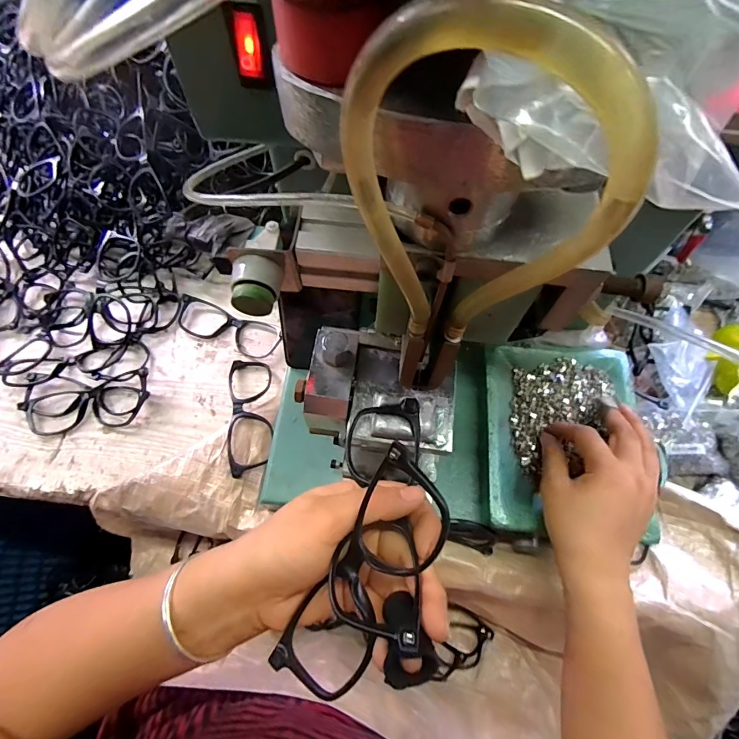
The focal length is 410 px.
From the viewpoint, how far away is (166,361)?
0.522m

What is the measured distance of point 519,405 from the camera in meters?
0.428

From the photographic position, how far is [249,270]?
195mm

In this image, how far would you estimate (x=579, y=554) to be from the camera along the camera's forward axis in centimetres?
32.5

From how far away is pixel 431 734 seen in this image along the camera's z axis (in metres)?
0.401

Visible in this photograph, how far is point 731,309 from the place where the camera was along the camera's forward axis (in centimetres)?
58.2

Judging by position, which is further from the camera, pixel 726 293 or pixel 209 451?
pixel 726 293

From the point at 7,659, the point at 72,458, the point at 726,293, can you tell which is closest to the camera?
the point at 7,659

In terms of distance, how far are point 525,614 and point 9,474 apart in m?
0.588

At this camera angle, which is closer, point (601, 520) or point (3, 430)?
point (601, 520)

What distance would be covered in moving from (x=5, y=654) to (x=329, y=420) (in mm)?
261

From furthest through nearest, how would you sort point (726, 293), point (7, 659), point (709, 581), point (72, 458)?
point (726, 293) > point (72, 458) > point (709, 581) > point (7, 659)

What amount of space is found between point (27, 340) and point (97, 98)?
0.317 meters

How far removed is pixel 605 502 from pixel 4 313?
0.717 m

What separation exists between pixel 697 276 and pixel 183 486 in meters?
0.706

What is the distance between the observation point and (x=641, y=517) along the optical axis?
1.071 ft

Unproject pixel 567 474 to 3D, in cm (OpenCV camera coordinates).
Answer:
(17.1, 9.1, 35.8)

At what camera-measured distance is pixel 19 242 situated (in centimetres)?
55.7

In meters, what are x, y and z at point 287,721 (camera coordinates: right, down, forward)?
(-0.061, 0.261, 0.307)

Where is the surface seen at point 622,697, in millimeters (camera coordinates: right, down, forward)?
(175, 227, 286)

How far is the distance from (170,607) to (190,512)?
0.668 feet

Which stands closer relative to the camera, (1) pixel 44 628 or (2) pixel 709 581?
(1) pixel 44 628

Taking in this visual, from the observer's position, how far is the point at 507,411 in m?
0.425
